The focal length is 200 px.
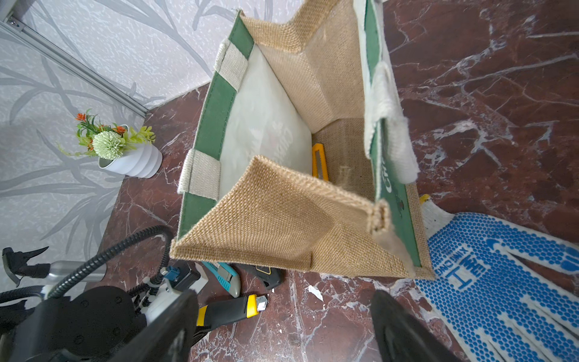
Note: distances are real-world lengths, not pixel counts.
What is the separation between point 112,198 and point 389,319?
3.117ft

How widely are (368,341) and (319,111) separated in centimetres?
29.8

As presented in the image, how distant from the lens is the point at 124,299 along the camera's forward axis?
0.217 meters

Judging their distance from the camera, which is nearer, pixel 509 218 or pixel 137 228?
pixel 509 218

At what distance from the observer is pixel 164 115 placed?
2.434ft

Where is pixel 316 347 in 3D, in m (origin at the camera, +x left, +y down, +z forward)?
(-0.049, 0.217, 0.286)

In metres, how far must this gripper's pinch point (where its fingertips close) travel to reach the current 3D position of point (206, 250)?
0.090

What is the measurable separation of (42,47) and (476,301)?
114.2 centimetres

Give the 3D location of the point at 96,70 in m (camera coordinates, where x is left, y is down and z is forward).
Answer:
(0.650, -0.363, 0.709)

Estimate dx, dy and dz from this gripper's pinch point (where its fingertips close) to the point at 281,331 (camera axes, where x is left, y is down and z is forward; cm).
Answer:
(0.2, 16.5, 21.9)

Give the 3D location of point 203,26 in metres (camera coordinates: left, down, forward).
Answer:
(0.217, -0.400, 0.560)

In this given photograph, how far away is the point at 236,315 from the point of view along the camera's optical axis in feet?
1.118

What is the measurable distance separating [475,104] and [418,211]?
17.7 cm

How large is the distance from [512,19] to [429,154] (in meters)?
0.244

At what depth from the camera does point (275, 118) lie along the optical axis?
282 mm

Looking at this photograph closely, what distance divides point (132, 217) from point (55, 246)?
25.0 cm

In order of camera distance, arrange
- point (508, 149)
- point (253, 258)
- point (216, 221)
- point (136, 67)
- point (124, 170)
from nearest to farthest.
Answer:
point (216, 221)
point (253, 258)
point (508, 149)
point (124, 170)
point (136, 67)

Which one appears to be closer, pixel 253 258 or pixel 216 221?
pixel 216 221

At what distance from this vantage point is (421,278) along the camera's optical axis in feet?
0.806

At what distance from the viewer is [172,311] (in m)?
0.078

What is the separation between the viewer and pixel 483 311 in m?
0.224

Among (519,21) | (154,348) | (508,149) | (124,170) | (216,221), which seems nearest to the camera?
(154,348)

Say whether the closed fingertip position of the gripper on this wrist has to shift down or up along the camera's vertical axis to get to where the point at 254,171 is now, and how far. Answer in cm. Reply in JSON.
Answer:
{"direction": "up", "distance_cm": 5.7}

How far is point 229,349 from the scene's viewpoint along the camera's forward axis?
34.2 centimetres

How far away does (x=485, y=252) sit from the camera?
0.784 ft

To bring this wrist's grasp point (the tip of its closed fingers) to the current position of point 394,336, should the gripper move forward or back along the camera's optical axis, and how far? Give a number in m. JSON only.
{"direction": "back", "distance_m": 0.019}
